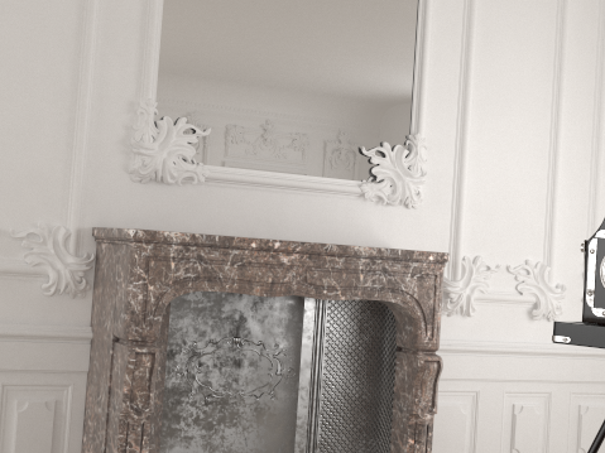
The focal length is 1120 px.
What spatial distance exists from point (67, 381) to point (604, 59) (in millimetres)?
3323

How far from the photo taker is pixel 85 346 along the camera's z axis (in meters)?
4.72

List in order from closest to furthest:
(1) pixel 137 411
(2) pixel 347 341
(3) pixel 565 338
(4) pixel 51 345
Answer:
(3) pixel 565 338 < (1) pixel 137 411 < (4) pixel 51 345 < (2) pixel 347 341

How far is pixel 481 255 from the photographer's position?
572cm

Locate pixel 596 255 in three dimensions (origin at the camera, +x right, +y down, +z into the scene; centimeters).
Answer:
(103, 10, 402)

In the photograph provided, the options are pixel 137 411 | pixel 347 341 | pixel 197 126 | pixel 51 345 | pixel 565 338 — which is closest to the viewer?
pixel 565 338

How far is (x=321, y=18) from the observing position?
5.27 meters

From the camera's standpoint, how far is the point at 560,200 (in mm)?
5950

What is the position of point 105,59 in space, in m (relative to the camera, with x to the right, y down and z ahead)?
(-0.85, -0.72, 4.77)

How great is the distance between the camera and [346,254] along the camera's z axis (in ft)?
15.7

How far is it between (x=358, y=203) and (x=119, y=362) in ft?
5.01

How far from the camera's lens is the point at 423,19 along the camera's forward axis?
18.1 ft

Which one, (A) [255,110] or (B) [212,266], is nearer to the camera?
(B) [212,266]

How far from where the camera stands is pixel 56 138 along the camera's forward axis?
4.67 m

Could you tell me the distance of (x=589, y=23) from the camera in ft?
19.8

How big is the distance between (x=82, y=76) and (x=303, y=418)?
193 cm

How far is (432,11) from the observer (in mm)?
5561

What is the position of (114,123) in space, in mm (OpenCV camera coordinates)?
(-816, -449, 4789)

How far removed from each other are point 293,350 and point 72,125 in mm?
1525

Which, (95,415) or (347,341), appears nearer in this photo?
(95,415)

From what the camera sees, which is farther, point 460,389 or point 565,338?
point 460,389

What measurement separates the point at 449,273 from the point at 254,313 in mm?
1041

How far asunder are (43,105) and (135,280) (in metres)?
0.89
